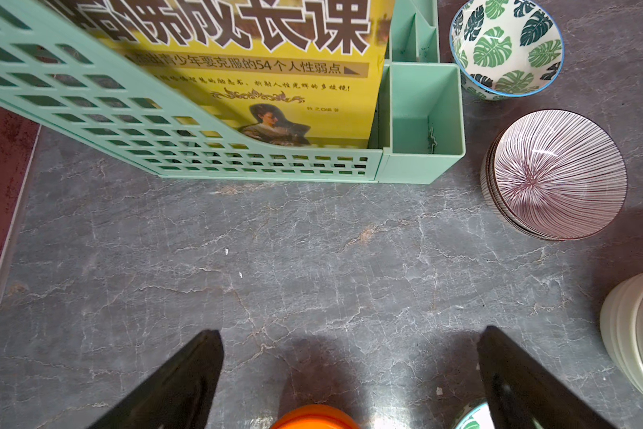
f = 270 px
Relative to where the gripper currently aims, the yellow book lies 4 centimeters left and 9 centimeters up.
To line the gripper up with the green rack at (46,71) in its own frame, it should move 16 centimeters left and 8 centimeters up.
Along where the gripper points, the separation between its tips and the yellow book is 8 centimeters.
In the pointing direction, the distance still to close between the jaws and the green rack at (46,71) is 9 centimeters.
